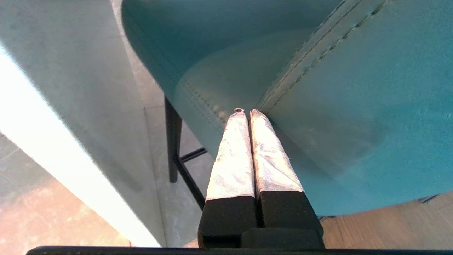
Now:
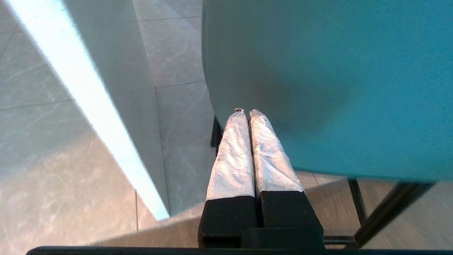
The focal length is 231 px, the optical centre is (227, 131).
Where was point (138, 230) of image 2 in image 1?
out of view
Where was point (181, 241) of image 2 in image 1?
out of view
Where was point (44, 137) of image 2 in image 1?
[23, 171]
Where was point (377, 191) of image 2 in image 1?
[379, 211]
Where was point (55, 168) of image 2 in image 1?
[37, 206]
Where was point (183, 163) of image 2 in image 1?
[179, 192]
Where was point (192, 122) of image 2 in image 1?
[186, 145]
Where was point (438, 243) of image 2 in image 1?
out of view
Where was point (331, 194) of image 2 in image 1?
[335, 217]
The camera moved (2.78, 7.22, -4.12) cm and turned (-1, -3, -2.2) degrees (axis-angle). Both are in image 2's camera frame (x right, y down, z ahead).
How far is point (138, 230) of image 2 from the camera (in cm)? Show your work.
Match in image 1: out of view, so can't triangulate
Depth by eye ≈ 68.1 cm
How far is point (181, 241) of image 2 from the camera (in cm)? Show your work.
Match in image 1: out of view, so can't triangulate
Depth by eye ≈ 67.5 cm
